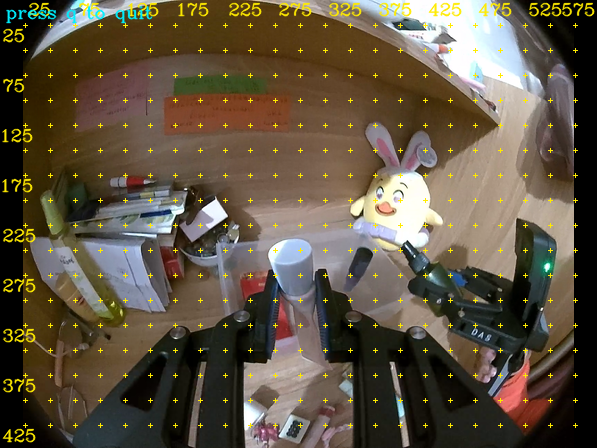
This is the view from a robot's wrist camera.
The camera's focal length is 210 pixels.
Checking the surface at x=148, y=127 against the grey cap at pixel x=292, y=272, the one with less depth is the grey cap at pixel x=292, y=272.
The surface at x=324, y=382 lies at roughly 21.5 centimetres from the camera.
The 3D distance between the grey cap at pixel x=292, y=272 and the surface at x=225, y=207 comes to 31.6 centimetres.
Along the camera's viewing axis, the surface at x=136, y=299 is 22.5 centimetres out.
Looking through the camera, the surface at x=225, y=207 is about 38.1 centimetres away.
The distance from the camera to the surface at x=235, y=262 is 31.4 centimetres.
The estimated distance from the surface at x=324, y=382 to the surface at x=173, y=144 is 40.8 centimetres.
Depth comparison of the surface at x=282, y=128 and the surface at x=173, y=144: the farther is the surface at x=282, y=128.
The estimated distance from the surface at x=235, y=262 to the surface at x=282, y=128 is 23.5 centimetres.
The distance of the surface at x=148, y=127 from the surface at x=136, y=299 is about 25.9 centimetres.
